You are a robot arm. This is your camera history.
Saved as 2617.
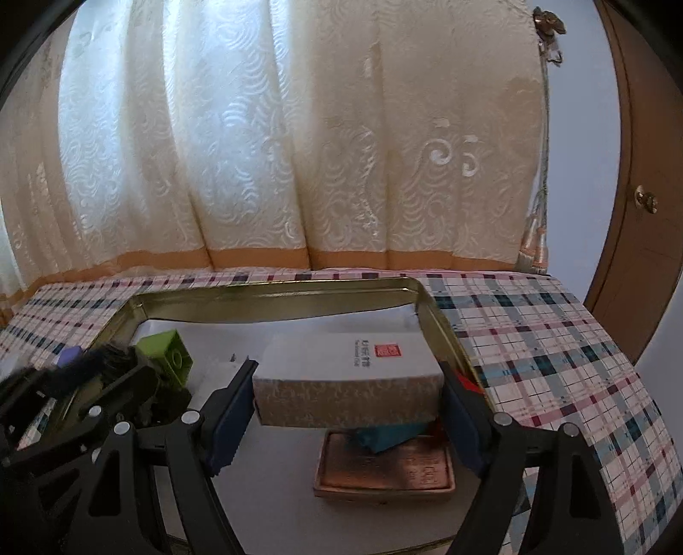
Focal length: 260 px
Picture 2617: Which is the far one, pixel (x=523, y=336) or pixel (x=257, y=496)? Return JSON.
{"answer": "pixel (x=523, y=336)"}

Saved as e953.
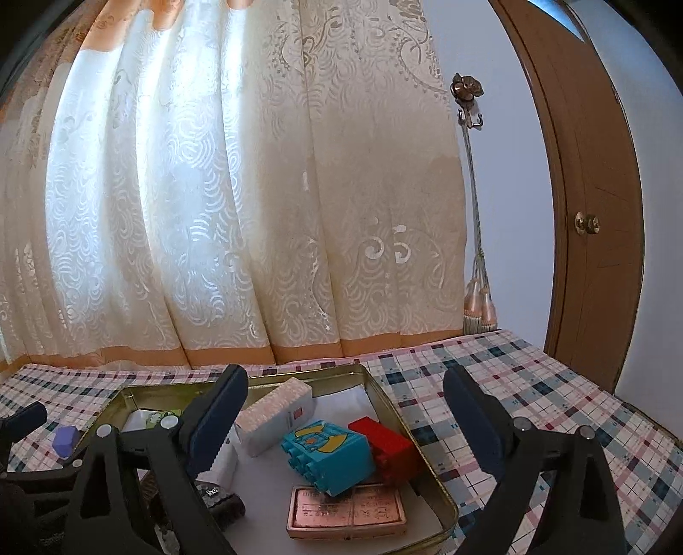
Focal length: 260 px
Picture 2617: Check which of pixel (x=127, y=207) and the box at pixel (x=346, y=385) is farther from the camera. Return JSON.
{"answer": "pixel (x=127, y=207)"}

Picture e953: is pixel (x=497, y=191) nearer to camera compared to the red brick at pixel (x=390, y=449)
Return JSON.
{"answer": false}

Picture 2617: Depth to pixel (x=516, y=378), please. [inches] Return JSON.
{"answer_in": 7.3}

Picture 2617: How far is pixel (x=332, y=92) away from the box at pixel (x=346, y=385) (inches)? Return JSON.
{"answer_in": 11.0}

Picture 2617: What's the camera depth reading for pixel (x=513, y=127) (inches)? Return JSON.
{"answer_in": 8.5}

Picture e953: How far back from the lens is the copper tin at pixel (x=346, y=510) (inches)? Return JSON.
{"answer_in": 4.9}

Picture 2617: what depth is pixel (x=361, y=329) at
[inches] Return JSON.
{"answer_in": 9.0}

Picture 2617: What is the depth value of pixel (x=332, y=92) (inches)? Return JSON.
{"answer_in": 8.7}

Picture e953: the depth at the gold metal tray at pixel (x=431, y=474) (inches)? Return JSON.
{"answer_in": 4.9}

